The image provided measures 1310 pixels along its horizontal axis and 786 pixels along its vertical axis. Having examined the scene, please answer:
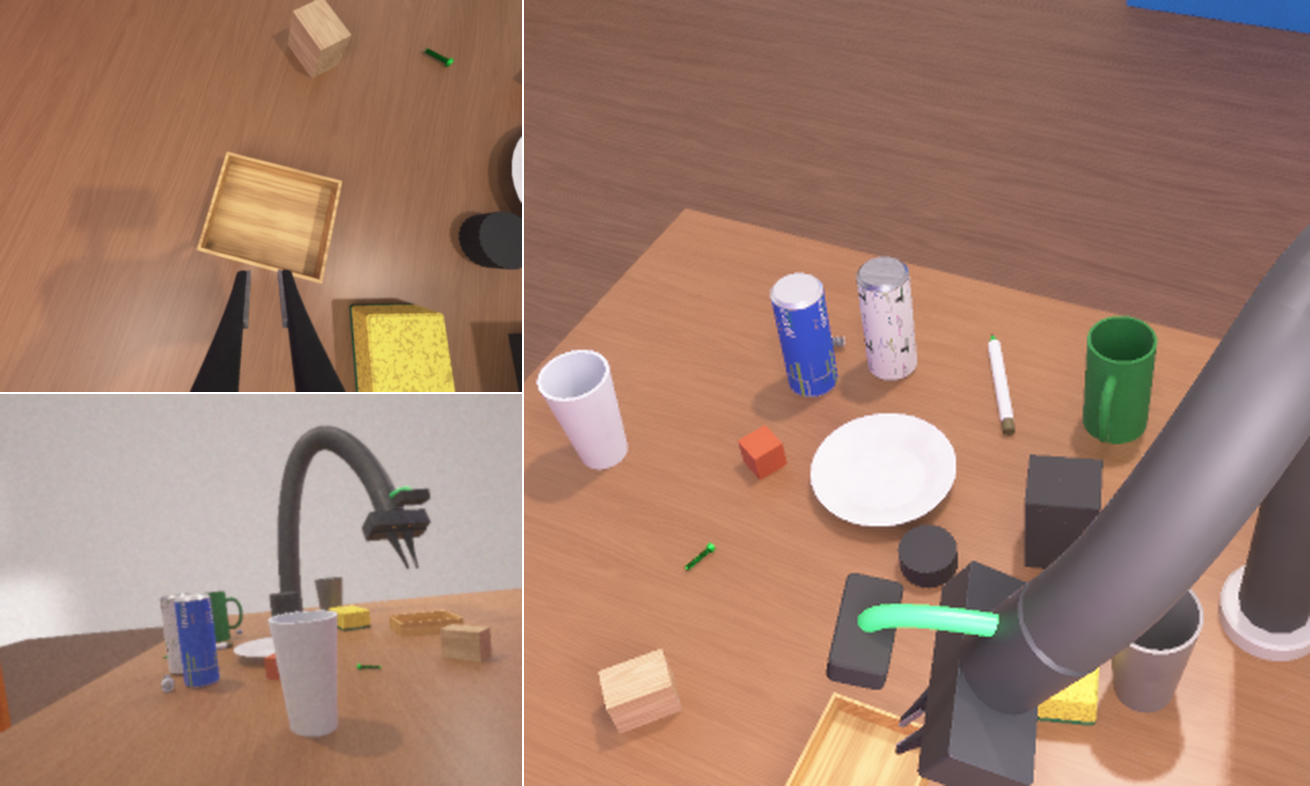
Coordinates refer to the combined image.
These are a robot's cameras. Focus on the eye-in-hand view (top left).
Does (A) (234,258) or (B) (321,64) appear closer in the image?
(A) (234,258)

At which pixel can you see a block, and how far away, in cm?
(317, 37), 25.3 cm

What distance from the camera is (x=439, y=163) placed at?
27.3 cm

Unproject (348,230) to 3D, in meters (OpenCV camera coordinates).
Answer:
(0.090, 0.036, 0.256)

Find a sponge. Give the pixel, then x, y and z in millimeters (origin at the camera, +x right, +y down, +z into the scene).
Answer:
[399,348], at (110, 120, 196)

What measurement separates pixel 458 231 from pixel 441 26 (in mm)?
255

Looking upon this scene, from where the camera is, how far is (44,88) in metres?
0.281

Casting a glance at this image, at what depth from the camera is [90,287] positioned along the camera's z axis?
0.239 m

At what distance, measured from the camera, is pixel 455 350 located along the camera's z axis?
0.234 m

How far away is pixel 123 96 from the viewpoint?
11.07 inches

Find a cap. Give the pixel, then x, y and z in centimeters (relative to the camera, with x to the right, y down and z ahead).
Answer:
(492, 240), at (21.7, 4.1, 23.3)

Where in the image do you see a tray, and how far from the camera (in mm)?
[272,216], 254 mm

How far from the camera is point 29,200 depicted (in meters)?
0.254

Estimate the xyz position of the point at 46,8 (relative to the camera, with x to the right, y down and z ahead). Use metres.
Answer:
(-0.261, -0.228, 0.303)

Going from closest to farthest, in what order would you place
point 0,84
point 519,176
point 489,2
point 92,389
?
point 92,389, point 519,176, point 0,84, point 489,2

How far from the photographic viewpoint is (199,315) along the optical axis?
9.28 inches

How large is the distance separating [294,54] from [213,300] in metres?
0.288

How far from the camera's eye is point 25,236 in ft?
0.810

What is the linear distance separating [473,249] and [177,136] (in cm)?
32.1

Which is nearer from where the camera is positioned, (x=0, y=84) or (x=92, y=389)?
(x=92, y=389)

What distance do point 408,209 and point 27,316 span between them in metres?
0.386

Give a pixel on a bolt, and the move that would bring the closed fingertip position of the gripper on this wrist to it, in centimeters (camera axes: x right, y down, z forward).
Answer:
[439,57], offset (20.9, -20.3, 16.8)
